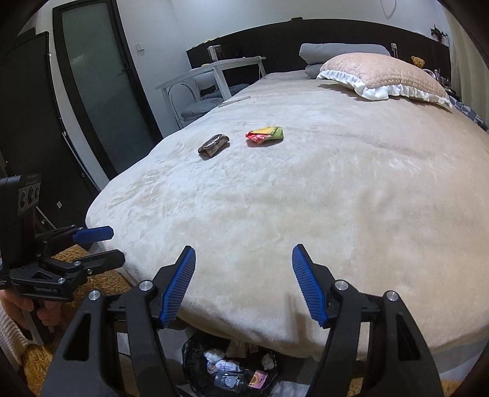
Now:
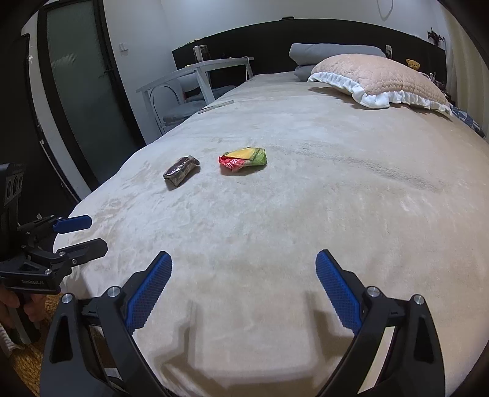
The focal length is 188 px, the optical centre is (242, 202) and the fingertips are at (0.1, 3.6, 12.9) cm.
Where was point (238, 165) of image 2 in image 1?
[261, 139]
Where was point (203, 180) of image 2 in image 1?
[233, 151]
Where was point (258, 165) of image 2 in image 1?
[277, 138]
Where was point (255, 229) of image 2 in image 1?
[277, 177]
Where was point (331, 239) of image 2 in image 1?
[333, 181]
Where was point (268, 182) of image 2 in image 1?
[285, 150]
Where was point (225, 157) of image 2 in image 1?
[250, 133]
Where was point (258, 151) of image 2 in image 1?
[276, 128]
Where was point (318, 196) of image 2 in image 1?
[323, 157]
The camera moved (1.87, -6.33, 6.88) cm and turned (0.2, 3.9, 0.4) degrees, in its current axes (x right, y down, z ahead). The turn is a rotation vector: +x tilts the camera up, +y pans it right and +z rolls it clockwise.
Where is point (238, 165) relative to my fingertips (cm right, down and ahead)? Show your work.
Same point in image 1: (261, 139)
Lens distortion: too large to triangulate
Depth by eye ~ 26.3 cm
Right of the camera = (x - centre x) * depth / focal length = (238 - 242) * 26.3 / 188 = -0.6 cm
Down from the camera = (y - centre y) * depth / focal length = (165 - 202) * 26.3 / 188 = -5.2 cm
From the fingertips = (right, down, depth) - fingertips = (-0.6, -5.2, 26.3) - (0.1, 3.6, 12.9) = (-0.7, -8.8, 13.4) cm
If I closed now, would that point be between the fingertips? no
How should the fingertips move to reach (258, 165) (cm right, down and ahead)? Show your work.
Same point in image 1: (277, 138)
Lens distortion: too large to triangulate
Depth by eye ~ 26.6 cm
Right of the camera ~ 2.4 cm
Down from the camera ~ -5.4 cm
From the fingertips = (right, down, depth) - fingertips = (2.4, -5.4, 26.6) - (0.1, 3.6, 12.9) = (2.3, -9.0, 13.7) cm
If I closed now, would that point be between the fingertips? no
